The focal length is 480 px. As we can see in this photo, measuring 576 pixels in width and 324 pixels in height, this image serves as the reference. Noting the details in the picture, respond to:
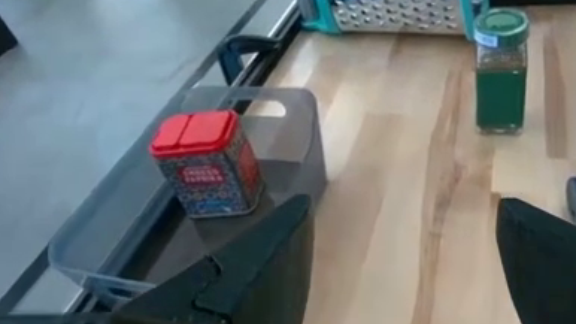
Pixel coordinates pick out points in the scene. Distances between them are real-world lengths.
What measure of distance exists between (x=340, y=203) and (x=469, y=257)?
0.118 metres

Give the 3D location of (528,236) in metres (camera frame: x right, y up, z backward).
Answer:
(0.044, -0.014, -0.084)

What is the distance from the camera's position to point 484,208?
37.1 centimetres

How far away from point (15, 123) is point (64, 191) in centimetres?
67.5

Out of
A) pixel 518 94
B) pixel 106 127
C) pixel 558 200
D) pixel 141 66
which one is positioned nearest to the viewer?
pixel 558 200

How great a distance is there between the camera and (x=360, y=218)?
15.77 inches

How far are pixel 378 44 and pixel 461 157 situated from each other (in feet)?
0.738

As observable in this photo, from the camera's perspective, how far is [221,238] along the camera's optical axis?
0.425 metres

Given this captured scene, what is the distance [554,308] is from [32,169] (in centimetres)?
227.5

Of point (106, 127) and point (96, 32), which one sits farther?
point (96, 32)

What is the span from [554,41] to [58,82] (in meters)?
2.523

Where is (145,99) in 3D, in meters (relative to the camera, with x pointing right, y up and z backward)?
(-0.622, 0.282, -2.255)

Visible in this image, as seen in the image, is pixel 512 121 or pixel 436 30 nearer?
pixel 512 121

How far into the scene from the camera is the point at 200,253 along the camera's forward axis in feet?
1.381

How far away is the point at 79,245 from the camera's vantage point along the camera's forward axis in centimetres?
36.0

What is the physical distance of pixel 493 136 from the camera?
0.425 m

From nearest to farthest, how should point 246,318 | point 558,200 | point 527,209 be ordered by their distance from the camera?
point 246,318 → point 527,209 → point 558,200

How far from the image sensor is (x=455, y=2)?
0.494 meters

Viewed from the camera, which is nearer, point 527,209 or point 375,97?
point 527,209

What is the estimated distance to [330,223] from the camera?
40.5 cm

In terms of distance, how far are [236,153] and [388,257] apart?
0.146 metres

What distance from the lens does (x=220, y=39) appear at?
8.233 feet

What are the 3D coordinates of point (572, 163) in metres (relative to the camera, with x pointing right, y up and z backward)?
(0.240, -0.002, -0.378)
